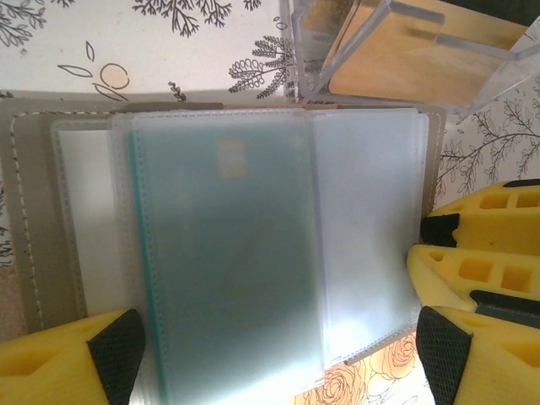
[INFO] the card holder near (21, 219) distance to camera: 84 mm
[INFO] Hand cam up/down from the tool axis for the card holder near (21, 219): up
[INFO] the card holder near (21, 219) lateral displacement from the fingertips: 67 mm left
